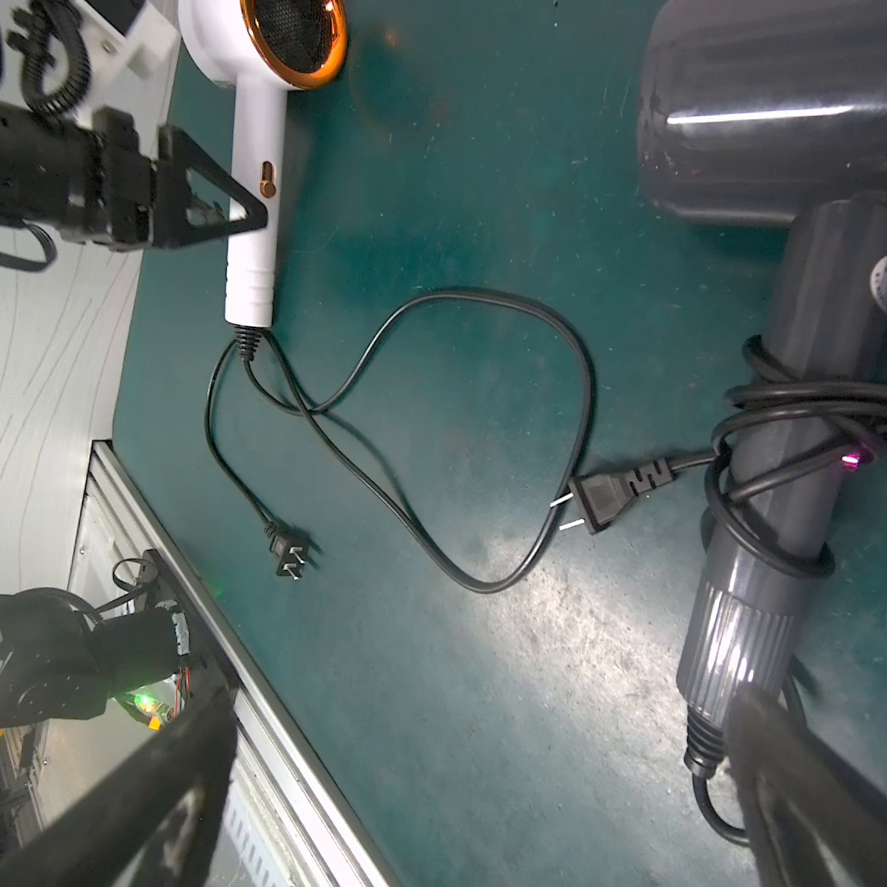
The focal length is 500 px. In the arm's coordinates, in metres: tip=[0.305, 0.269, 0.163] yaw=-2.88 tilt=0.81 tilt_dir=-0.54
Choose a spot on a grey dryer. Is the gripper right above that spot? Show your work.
Grey dryer: at (823, 346)
Spot straight below the gripper: (685, 585)
Offset right in the picture ≈ 0.055 m
Offset up in the picture ≈ 0.082 m
Picture right, in the arm's axes = (cos(yaw), sin(yaw)) = (cos(-2.88), sin(-2.88)) = (-0.966, -0.259)
Picture up, in the arm's axes = (-sin(yaw), cos(yaw)) = (0.259, -0.966)
Move = offset right · picture right + offset up · picture up = 0.055 · (-0.966, -0.259) + 0.082 · (0.259, -0.966) = (-0.032, -0.093) m
Target = tip + move = (0.305, 0.269) + (-0.032, -0.093) = (0.273, 0.176) m
Length of the move = √((-0.032)² + (-0.093)²) = 0.098 m
Lined up (within 0.02 m)? 0.098 ≥ 0.02, so no
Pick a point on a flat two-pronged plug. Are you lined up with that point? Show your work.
Flat two-pronged plug: at (290, 554)
Spot straight below the gripper: (685, 585)
Offset right in the picture ≈ -0.281 m
Offset up in the picture ≈ -0.012 m, ignoring height (the point only appears above the landing spot because of the viewpoint)
Picture right, in the arm's axes = (cos(yaw), sin(yaw)) = (cos(-2.88), sin(-2.88)) = (-0.966, -0.259)
Picture up, in the arm's axes = (-sin(yaw), cos(yaw)) = (0.259, -0.966)
Move = offset right · picture right + offset up · picture up = -0.281 · (-0.966, -0.259) + (-0.012) · (0.259, -0.966) = (0.268, 0.084) m
Target = tip + move = (0.305, 0.269) + (0.268, 0.084) = (0.573, 0.353) m
Length of the move = √(0.268² + 0.084²) = 0.281 m
Lined up (within 0.02 m)? 0.281 ≥ 0.02, so no
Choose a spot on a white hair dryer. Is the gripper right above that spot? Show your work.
White hair dryer: at (253, 281)
Spot straight below the gripper: (685, 585)
Offset right in the picture ≈ -0.310 m
Offset up in the picture ≈ 0.184 m
Picture right, in the arm's axes = (cos(yaw), sin(yaw)) = (cos(-2.88), sin(-2.88)) = (-0.966, -0.259)
Picture up, in the arm's axes = (-sin(yaw), cos(yaw)) = (0.259, -0.966)
Move = offset right · picture right + offset up · picture up = -0.310 · (-0.966, -0.259) + 0.184 · (0.259, -0.966) = (0.347, -0.097) m
Target = tip + move = (0.305, 0.269) + (0.347, -0.097) = (0.652, 0.172) m
Length of the move = √(0.347² + (-0.097)²) = 0.360 m
Lined up (within 0.02 m)? 0.360 ≥ 0.02, so no
